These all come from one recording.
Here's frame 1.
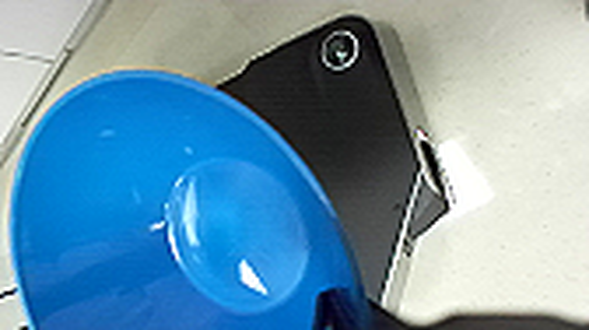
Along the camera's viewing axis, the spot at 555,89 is 23.2 inches out.
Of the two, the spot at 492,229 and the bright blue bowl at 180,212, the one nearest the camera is the bright blue bowl at 180,212.
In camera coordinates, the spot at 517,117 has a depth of 24.3 inches.
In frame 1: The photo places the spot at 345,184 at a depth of 17.7 inches.
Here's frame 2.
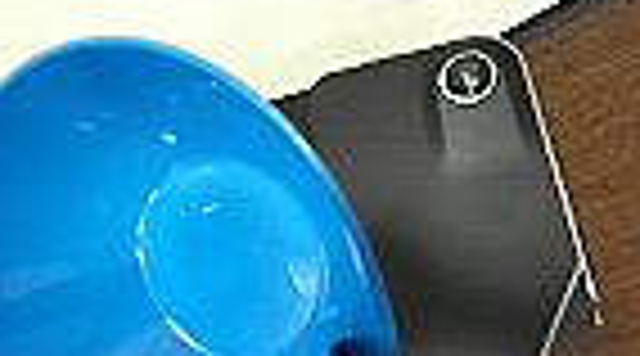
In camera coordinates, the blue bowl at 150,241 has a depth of 7.7 inches.
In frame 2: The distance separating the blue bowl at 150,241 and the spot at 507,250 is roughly 12.4 inches.
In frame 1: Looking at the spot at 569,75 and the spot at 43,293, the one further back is the spot at 569,75.
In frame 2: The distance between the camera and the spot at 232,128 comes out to 6.0 inches.
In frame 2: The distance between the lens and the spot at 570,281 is 14.0 inches.
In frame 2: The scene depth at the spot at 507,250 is 15.0 inches.
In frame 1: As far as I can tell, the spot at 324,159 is 18.2 inches from the camera.
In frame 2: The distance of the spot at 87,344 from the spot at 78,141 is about 3.6 inches.
